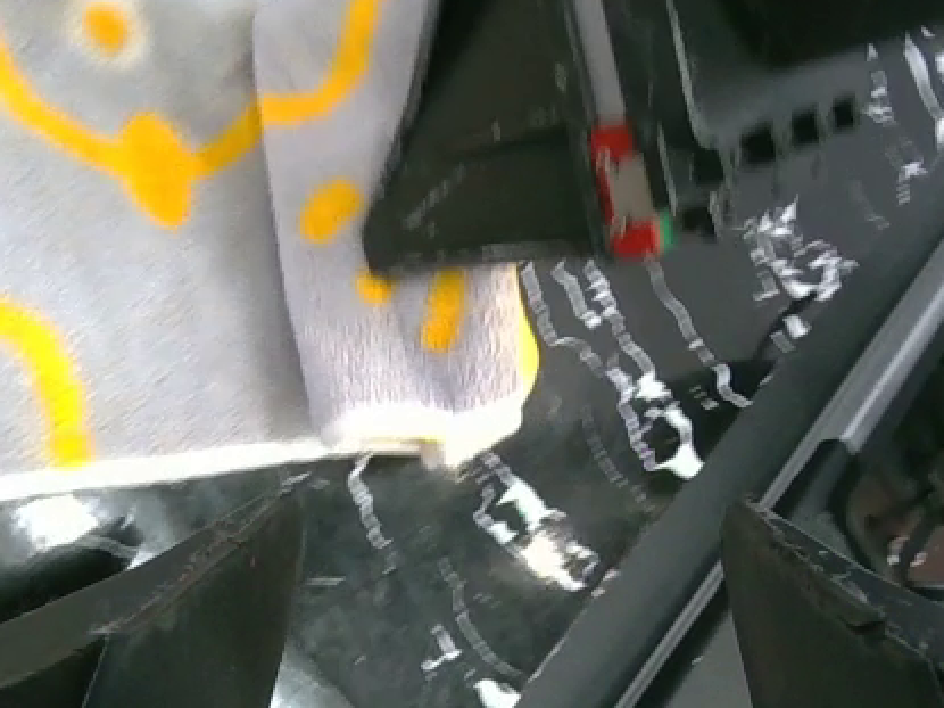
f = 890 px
<question>The distance from the gripper fingertips to the towel at [87, 180] is what, in centimeters?</question>
<answer>13.2 centimeters</answer>
